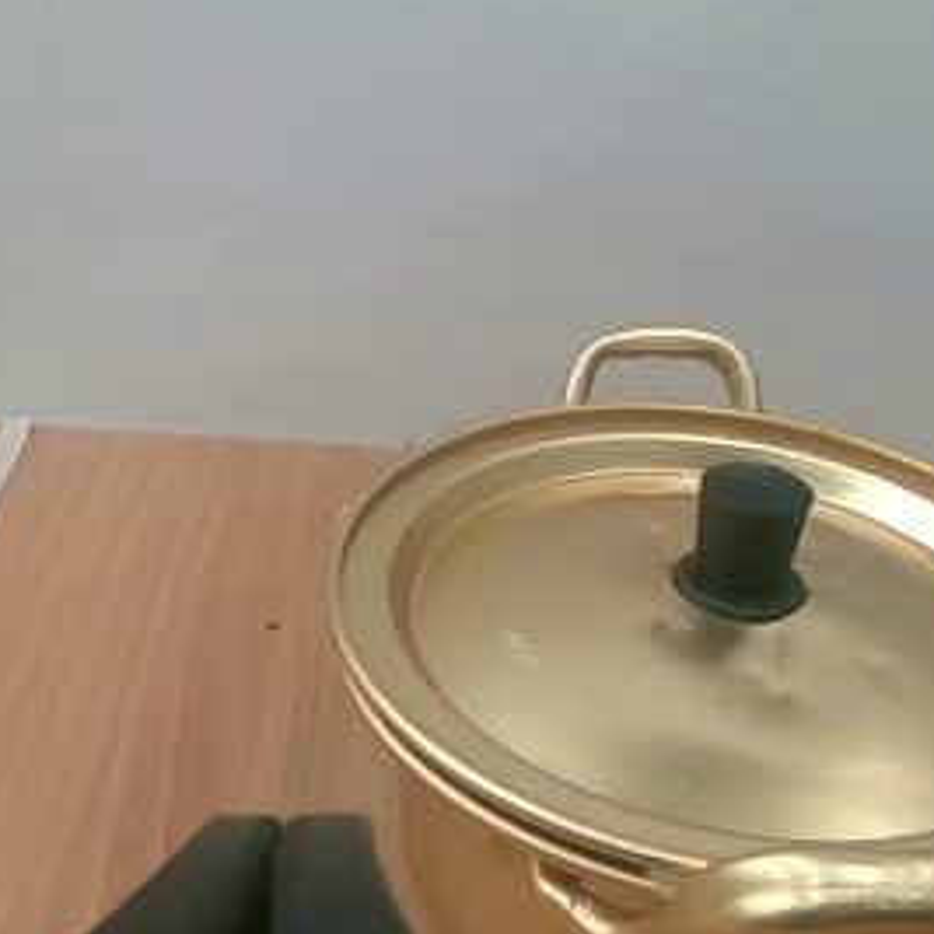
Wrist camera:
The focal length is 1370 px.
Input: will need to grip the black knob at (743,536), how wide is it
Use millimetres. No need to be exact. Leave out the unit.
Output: 21
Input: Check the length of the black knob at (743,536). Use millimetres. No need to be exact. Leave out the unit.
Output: 33
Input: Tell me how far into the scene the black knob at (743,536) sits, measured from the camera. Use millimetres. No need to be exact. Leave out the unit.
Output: 271
